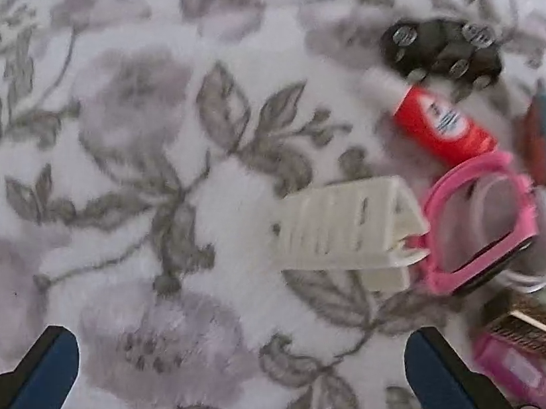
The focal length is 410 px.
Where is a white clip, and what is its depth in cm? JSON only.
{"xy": [346, 228], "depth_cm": 13.7}
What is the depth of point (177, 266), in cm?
17.6
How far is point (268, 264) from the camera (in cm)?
17.6
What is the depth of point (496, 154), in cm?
15.1
